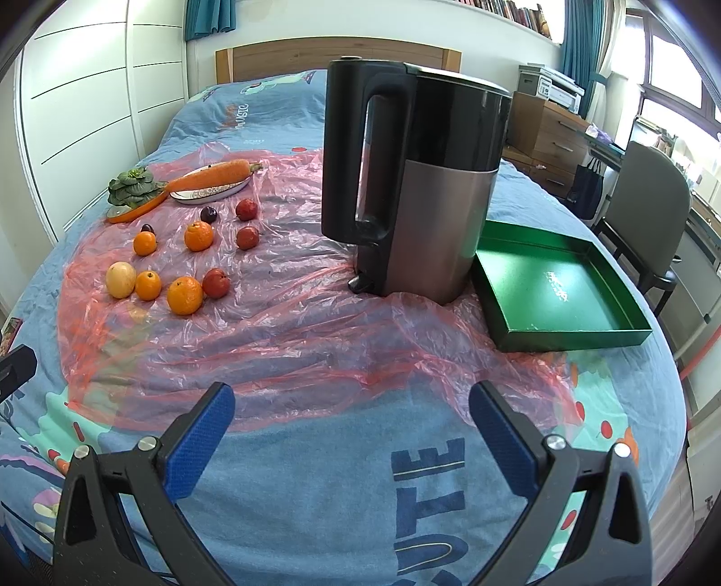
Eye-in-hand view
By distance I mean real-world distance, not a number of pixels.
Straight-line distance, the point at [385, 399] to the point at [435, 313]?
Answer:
10.1 cm.
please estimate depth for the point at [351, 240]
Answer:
22.0 cm.
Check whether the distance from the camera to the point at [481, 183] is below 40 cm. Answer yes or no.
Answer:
Yes.
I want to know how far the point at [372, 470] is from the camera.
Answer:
17.5 cm.
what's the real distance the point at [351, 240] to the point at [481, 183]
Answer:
12.4 cm.
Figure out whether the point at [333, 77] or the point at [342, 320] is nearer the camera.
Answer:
The point at [333, 77].
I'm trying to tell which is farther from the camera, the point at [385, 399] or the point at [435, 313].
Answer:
The point at [435, 313].
